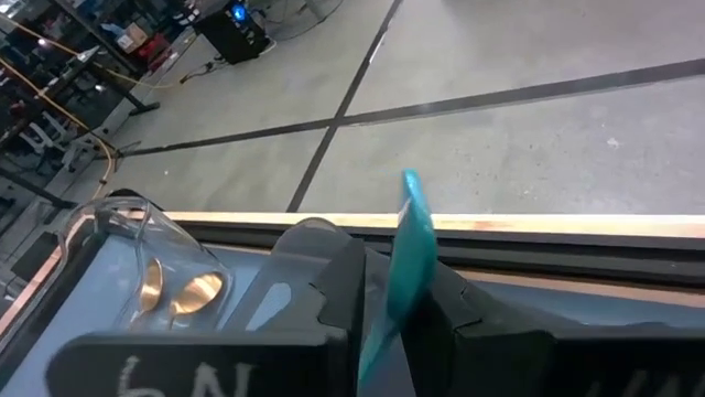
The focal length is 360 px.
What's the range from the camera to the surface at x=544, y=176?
Approximately 1.15 meters
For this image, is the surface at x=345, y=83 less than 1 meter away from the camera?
No
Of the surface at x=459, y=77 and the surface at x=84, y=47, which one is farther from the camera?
The surface at x=84, y=47
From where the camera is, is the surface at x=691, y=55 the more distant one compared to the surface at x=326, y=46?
No
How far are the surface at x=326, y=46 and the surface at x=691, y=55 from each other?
Approximately 2.04 meters
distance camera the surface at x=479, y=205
Approximately 1.21 meters
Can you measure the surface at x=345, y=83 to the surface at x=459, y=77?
Approximately 0.75 meters
